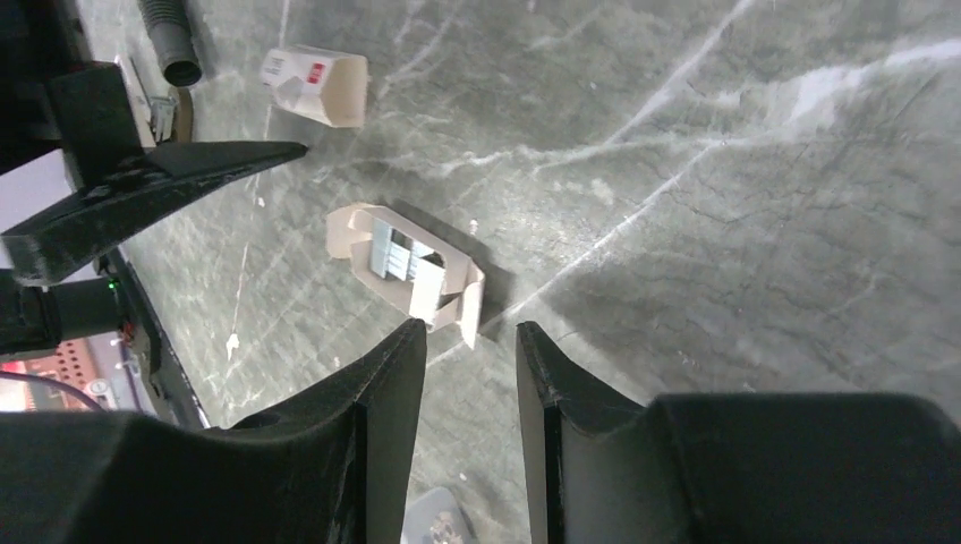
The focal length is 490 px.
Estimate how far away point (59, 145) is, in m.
0.201
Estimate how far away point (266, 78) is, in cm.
22.5
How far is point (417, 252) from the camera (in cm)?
18.6
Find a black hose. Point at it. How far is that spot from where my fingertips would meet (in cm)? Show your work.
Where the fingertips would meet: pixel (470, 331), depth ≈ 14.9 cm
Black hose: pixel (161, 31), depth ≈ 30.8 cm
Ahead = object depth - fingertip depth = 30.8 - 14.9 = 15.9 cm
Right of the fingertips ≈ -20.2 cm
Down from the fingertips ≈ -16.9 cm
Distance = √(ahead² + right² + down²) = √(15.9² + (-20.2)² + (-16.9)²) = 30.8 cm
